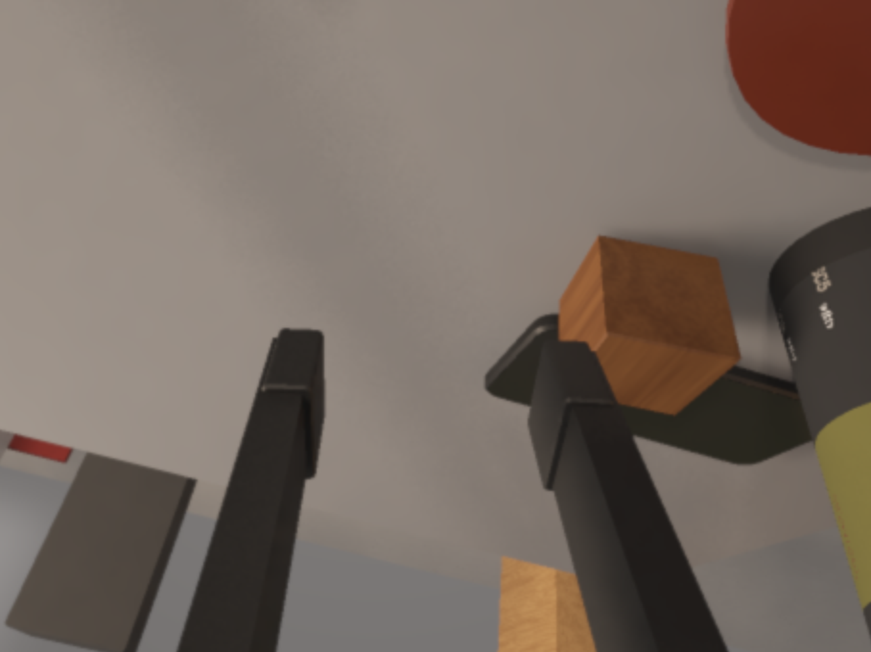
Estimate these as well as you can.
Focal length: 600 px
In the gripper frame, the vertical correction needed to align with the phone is 0.12 metres down.
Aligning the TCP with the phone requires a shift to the right.
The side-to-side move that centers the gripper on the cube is 0.07 metres to the right.
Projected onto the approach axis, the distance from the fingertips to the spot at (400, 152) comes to 0.09 metres.
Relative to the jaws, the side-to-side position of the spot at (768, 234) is 0.12 metres to the right.
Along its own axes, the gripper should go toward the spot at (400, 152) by 0.01 metres to the left and 0.02 metres up.
